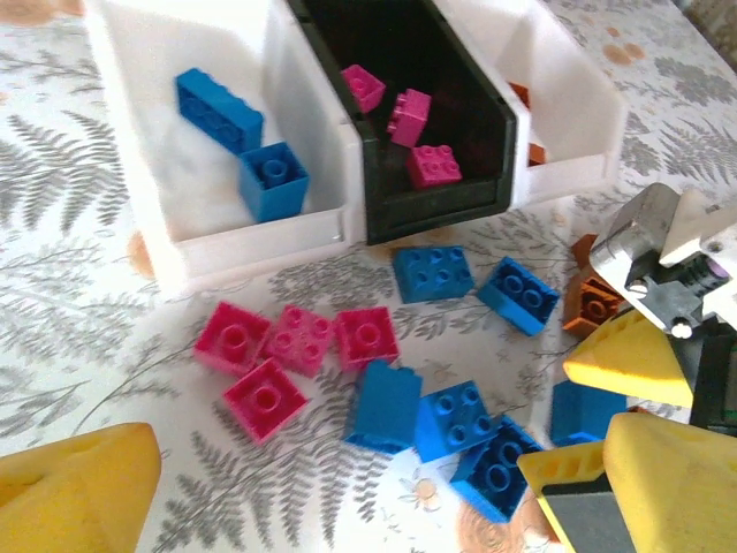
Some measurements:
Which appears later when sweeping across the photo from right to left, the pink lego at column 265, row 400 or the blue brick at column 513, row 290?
the pink lego
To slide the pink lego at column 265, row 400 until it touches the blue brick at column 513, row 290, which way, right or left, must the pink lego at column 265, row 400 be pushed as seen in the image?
right
